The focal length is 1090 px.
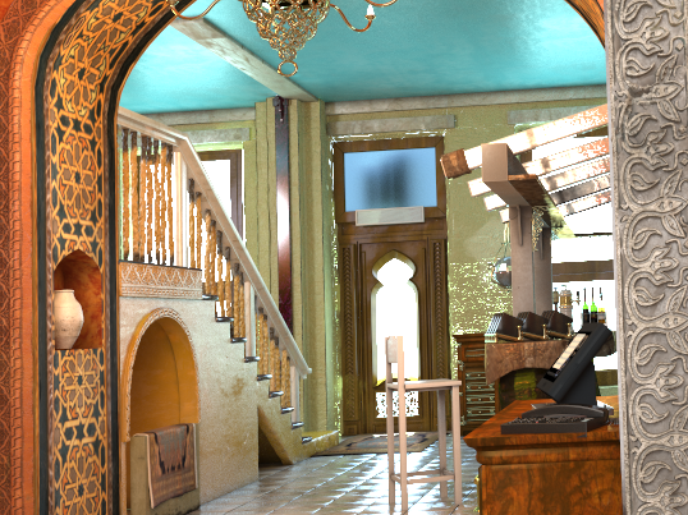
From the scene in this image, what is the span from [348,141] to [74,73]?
293 inches

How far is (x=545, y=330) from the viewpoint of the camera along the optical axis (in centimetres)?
780

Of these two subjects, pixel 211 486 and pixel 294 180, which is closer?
pixel 211 486

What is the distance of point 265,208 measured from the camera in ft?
48.1

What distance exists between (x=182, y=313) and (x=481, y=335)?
5.23 metres

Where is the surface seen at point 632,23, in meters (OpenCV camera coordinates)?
(0.82, -0.68, 3.05)

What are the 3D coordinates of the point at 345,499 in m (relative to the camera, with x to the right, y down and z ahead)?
(0.08, 1.99, 9.14)

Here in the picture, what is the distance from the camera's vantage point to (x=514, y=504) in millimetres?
3229

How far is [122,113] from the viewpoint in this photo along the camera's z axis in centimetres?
842

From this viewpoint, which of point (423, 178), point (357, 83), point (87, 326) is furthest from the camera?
point (423, 178)

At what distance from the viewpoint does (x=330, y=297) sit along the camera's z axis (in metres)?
14.7

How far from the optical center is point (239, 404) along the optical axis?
34.3ft

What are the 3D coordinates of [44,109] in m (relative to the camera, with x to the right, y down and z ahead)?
(-1.84, -0.93, 7.37)

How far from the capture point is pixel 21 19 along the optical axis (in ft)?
23.7

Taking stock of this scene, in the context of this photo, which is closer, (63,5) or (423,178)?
(63,5)

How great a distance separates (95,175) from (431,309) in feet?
23.7

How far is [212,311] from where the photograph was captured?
9922 millimetres

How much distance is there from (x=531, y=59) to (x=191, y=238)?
485 centimetres

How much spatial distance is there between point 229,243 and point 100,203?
2644mm

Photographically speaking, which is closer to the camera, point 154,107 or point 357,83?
point 357,83

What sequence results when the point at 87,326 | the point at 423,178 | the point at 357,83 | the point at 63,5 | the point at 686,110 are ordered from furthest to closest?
the point at 423,178 > the point at 357,83 > the point at 87,326 > the point at 63,5 > the point at 686,110

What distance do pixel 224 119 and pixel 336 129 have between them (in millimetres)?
1531

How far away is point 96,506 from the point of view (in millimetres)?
7777
